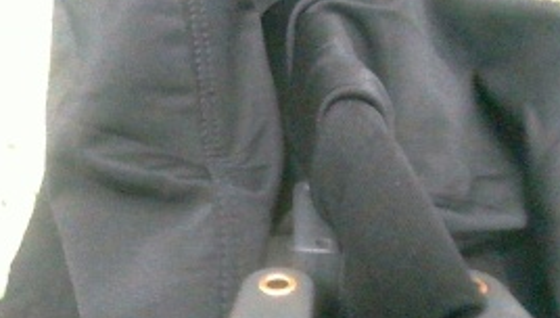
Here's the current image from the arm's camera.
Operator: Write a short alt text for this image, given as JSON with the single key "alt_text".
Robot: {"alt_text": "Close-up of dark folded fabric seen from a gripper camera"}
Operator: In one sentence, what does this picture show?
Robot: It shows a close-up of dark, wrinkled fabric with stitched seams, with grey gripper parts bearing brass-coloured rings at the bottom edge.
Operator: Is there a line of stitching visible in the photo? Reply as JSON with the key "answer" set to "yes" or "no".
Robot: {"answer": "yes"}
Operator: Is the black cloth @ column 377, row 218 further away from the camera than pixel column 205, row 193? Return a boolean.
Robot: false
